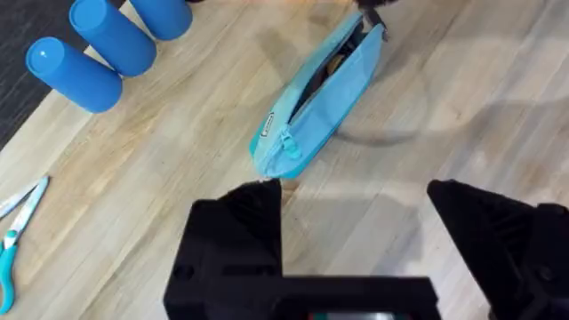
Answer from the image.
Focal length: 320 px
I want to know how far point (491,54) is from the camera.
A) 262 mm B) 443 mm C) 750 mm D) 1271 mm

B) 443 mm

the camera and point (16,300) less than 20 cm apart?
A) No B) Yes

A) No

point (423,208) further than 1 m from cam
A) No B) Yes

A) No

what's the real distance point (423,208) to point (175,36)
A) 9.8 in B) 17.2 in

B) 17.2 in

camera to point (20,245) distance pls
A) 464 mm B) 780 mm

A) 464 mm

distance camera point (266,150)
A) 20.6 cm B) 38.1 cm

B) 38.1 cm

